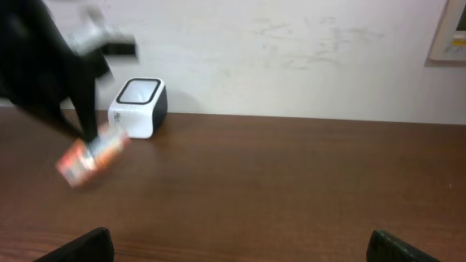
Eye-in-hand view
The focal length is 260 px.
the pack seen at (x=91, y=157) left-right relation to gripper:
Left.
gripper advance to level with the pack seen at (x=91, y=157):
18.4 cm.
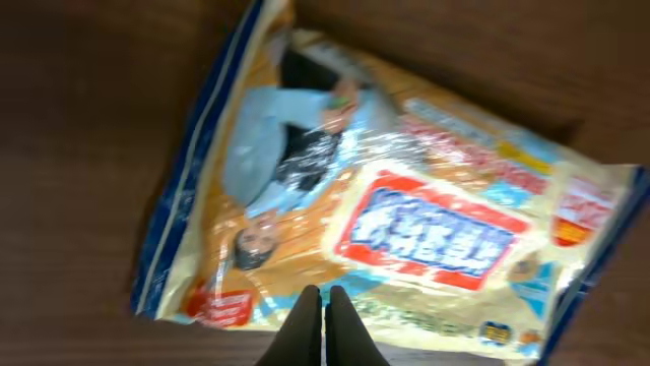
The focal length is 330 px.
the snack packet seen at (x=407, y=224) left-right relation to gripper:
Right.
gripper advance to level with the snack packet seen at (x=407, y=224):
4.4 cm.
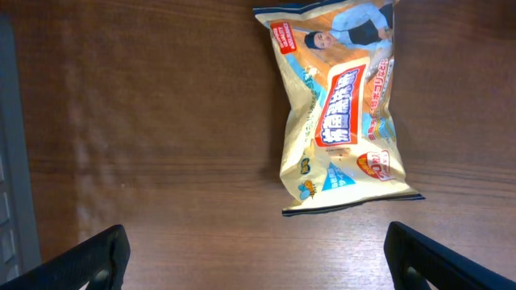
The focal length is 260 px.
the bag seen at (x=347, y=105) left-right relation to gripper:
Right.
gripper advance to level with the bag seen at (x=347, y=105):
17.1 cm.
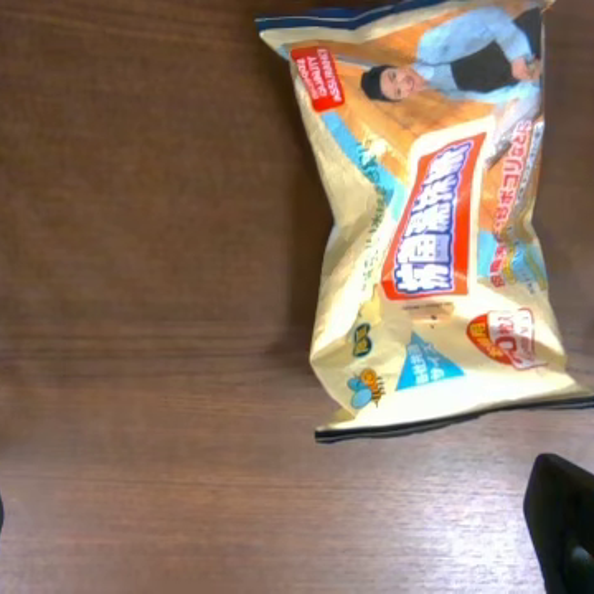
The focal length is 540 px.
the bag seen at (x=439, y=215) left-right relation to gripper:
Right.
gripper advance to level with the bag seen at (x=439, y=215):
16.9 cm.
